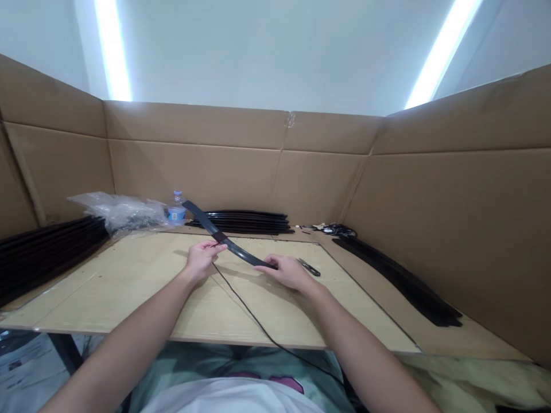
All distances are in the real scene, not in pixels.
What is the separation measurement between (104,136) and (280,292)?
937 millimetres

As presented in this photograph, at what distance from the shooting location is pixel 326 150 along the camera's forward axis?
2.666ft

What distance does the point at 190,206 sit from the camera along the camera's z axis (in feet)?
1.47

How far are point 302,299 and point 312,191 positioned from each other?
23.09 inches

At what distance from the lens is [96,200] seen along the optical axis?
523mm

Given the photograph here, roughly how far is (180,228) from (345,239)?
67.7 cm

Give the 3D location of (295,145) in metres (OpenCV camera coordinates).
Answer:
(0.071, -0.322, 0.770)

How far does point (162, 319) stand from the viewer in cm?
26.3

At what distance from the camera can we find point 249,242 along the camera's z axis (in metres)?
0.68

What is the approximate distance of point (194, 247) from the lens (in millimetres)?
420

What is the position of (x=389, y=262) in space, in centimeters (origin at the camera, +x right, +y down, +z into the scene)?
(34.2, 23.4, 68.8)

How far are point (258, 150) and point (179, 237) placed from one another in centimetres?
55.8

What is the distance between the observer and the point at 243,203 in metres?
0.84

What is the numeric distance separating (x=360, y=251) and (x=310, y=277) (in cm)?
39.6

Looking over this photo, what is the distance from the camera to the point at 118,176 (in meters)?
0.66

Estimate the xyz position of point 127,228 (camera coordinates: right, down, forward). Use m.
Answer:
(-0.548, 0.111, 0.566)

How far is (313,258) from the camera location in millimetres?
641

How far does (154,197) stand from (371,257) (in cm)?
89.8
